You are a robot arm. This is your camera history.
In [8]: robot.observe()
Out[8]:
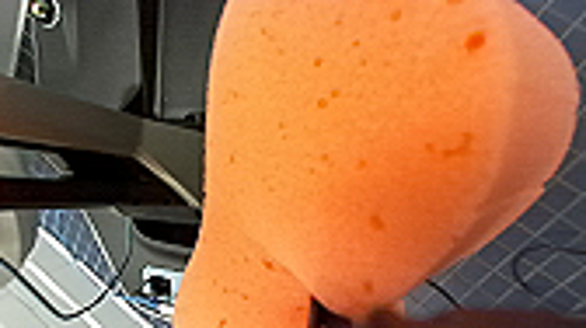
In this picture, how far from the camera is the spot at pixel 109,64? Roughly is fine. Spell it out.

Eighteen inches

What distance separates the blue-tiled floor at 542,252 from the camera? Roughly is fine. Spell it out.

Twenty-three inches

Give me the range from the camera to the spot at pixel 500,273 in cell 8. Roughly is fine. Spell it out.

Twenty-five inches

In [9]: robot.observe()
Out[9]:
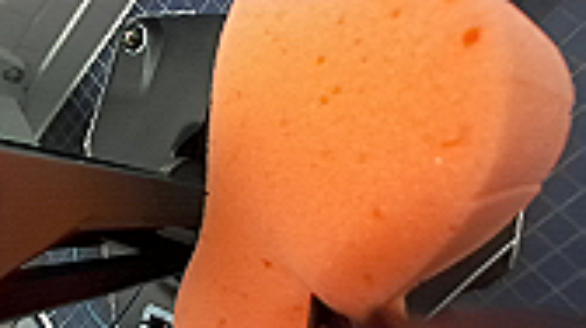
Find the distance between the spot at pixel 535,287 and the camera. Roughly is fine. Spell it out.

Twenty-two inches

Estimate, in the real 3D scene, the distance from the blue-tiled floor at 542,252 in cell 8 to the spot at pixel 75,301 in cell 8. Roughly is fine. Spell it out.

Fifty-two inches

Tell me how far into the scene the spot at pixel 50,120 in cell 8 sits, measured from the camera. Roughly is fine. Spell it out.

Seven inches

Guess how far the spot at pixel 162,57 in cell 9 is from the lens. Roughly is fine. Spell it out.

Twenty-one inches

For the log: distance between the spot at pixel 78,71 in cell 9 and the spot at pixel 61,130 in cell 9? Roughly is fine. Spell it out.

Eight inches

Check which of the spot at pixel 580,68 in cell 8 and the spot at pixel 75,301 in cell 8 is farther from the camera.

The spot at pixel 75,301 in cell 8

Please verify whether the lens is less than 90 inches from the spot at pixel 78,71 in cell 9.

Yes

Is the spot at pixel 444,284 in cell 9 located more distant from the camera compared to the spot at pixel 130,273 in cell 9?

Yes

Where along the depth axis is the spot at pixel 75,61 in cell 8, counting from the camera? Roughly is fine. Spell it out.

Nineteen inches

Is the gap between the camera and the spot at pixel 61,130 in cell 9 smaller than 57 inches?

Yes

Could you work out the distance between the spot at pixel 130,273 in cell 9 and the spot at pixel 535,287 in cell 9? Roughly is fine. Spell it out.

Twenty-eight inches

